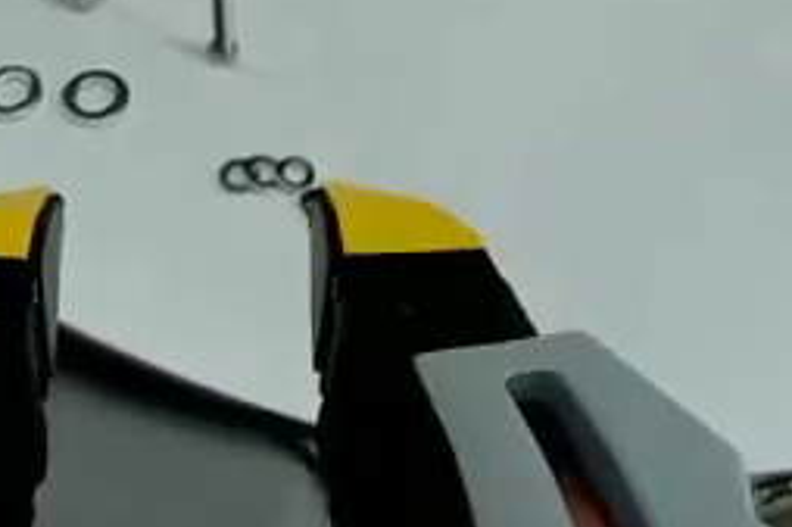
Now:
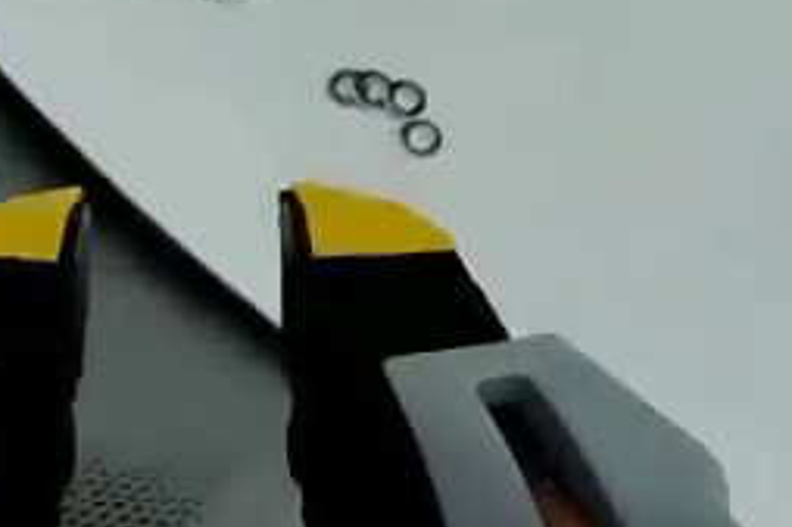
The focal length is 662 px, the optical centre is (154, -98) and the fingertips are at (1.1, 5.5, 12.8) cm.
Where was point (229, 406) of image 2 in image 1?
[227, 491]
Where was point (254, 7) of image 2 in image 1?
[128, 125]
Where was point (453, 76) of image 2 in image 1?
[337, 144]
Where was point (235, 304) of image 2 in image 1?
[196, 397]
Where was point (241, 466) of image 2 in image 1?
out of view
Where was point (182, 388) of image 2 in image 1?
[176, 487]
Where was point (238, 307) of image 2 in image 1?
[200, 399]
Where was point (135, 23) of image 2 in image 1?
[17, 160]
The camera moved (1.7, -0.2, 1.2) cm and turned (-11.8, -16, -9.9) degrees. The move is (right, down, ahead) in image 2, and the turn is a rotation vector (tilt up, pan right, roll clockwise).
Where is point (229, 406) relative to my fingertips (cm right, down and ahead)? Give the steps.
In image 1: (227, 491)
Lens distortion: too large to triangulate
Depth ~ 18.8 cm
Right of the camera ~ 2.7 cm
Down from the camera ~ 18.3 cm
From the fingertips = (right, down, depth) - fingertips = (2.7, 18.3, 18.8) - (1.1, 5.5, 12.8) = (1.6, 12.8, 6.0) cm
Between the fingers? no
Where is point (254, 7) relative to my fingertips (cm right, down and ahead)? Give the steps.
In image 1: (128, 125)
Lens distortion: too large to triangulate
Depth ~ 32.1 cm
Right of the camera = (x - centre x) * depth / focal length = (254 - 154) * 32.1 / 662 = 4.8 cm
Down from the camera = (y - centre y) * depth / focal length = (7 - (-98)) * 32.1 / 662 = 5.1 cm
From the fingertips = (right, down, depth) - fingertips = (4.8, 5.1, 32.1) - (1.1, 5.5, 12.8) = (3.7, -0.4, 19.3) cm
Between the fingers? no
